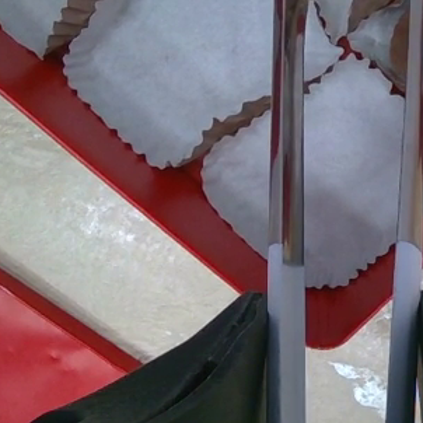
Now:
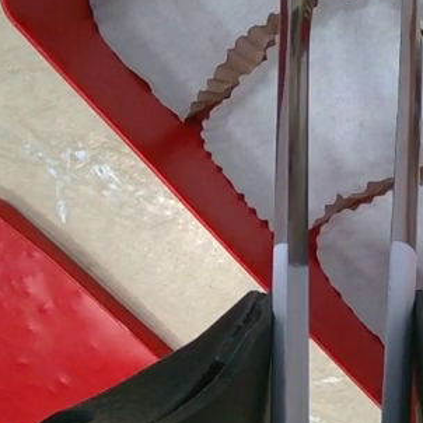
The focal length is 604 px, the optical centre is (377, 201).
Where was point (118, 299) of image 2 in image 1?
out of view
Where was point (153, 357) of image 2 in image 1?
[44, 322]
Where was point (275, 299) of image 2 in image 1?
on the gripper
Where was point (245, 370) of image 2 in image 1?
on the gripper
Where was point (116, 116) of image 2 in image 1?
out of view
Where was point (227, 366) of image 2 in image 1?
on the gripper
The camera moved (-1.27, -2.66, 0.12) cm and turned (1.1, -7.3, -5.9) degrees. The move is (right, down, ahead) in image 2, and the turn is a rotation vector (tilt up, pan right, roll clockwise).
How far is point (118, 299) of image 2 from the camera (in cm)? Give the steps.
Match in image 1: out of view, so can't triangulate
Depth by eye ≈ 26.5 cm
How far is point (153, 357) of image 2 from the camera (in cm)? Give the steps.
Match in image 1: (44, 322)
Lens distortion: small
Corrected for the turn = (44, 322) rotated by (-1.1, 7.3, 5.9) degrees = (127, 297)
Parallax in y = 297 - 357 = -60 px
Pixels from centre = 297 - 201 = 96 px
Depth = (focal length · move down - pixels from centre · move ahead) / parallax = (604 · (-2.66) - 96 · 0.12) / (-60) = (-1606.64 - 11.52) / (-60) = -1618.16 / (-60) = 27.0 cm
